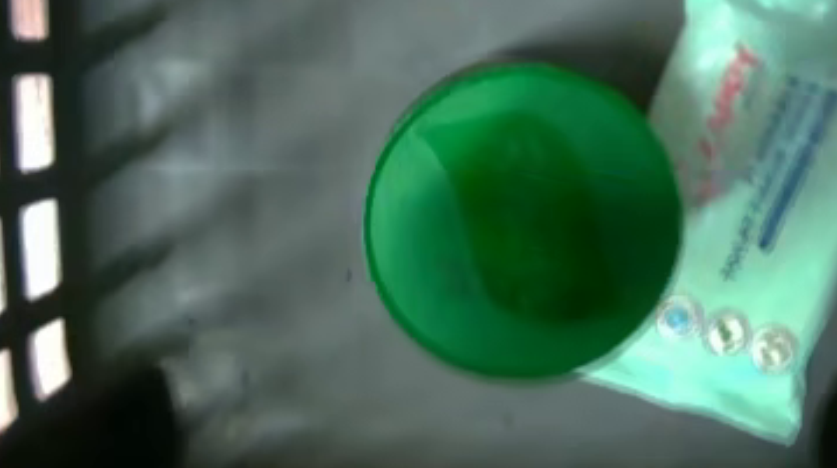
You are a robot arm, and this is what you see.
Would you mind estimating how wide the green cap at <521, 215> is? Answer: approximately 6.3 cm
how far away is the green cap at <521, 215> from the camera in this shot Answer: approximately 15.0 cm
